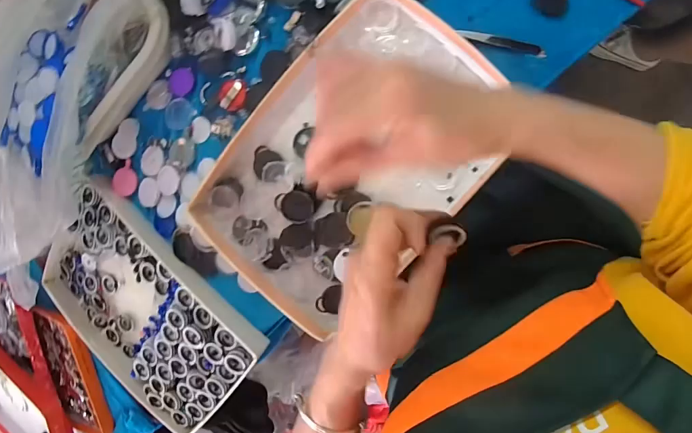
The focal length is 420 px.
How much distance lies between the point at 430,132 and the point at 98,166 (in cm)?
41.4

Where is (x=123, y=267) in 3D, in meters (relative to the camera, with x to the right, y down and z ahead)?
(-0.273, 0.060, 0.454)

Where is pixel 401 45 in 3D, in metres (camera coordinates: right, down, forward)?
(0.049, -0.159, 0.361)

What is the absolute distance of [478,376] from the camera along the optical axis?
250 mm

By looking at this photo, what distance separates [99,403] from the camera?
48.9 cm

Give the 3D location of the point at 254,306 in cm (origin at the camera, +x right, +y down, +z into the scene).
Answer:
(-9.9, 9.5, 43.5)

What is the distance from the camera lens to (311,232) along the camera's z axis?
15.63 inches

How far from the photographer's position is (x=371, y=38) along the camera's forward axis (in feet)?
1.191

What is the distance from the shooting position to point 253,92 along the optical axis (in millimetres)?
395

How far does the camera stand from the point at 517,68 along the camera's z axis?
0.347 m

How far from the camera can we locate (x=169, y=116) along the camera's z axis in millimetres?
415

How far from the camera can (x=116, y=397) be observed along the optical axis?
1.648 ft

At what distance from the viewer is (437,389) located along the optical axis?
266 millimetres

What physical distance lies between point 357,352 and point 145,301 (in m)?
0.309
